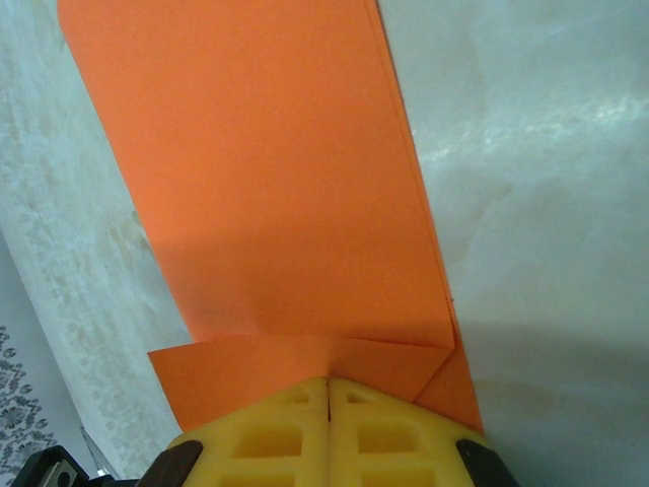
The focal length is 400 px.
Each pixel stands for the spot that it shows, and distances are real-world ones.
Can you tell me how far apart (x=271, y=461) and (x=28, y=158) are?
0.913 ft

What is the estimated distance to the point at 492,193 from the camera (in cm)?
5.3

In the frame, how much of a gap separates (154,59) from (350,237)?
0.07 meters

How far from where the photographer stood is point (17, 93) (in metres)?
0.22

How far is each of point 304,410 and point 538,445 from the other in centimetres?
3.9

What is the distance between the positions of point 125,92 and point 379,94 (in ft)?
0.30

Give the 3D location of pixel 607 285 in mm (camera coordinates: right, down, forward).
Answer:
(34, 4, 47)

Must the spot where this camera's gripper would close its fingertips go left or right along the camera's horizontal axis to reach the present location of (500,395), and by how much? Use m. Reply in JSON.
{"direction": "right", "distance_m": 0.027}

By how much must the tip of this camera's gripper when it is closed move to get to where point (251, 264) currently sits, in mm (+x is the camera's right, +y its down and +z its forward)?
(-19, -31, 7)

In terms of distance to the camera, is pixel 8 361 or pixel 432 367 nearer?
pixel 432 367

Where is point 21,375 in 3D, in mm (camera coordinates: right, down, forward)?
(-432, 182, 562)

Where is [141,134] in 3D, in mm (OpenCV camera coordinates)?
(-55, -34, 120)

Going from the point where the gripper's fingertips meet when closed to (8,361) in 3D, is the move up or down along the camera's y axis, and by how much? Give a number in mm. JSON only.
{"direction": "down", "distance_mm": 124}

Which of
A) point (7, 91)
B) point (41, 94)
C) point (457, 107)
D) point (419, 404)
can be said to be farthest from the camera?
point (7, 91)

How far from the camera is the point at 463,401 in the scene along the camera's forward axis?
68 millimetres

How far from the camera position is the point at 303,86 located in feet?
0.23

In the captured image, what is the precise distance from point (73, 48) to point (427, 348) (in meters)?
0.15

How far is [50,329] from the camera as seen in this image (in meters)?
0.47

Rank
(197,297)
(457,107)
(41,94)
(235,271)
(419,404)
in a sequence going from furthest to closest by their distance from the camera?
(41,94), (197,297), (235,271), (419,404), (457,107)

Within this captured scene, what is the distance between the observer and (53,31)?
0.483 feet

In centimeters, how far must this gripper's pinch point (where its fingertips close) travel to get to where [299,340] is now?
1.5

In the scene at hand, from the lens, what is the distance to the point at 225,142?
0.298ft

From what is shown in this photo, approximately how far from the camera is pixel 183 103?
9.8cm

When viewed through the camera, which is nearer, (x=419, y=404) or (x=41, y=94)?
(x=419, y=404)

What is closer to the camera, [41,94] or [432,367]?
[432,367]

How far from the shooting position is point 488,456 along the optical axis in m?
0.06
